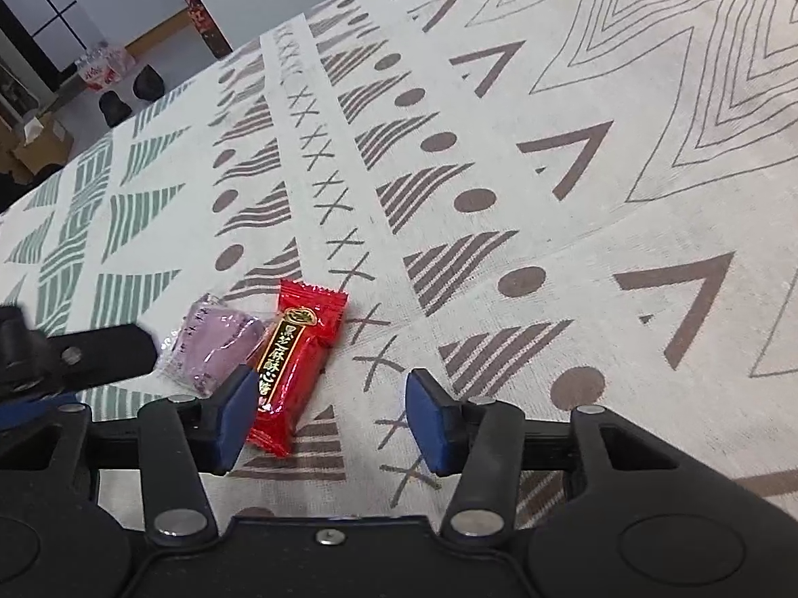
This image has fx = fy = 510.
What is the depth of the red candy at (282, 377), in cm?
20.7
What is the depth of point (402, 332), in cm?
19.0
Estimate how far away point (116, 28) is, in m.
2.313
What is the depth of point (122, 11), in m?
2.256
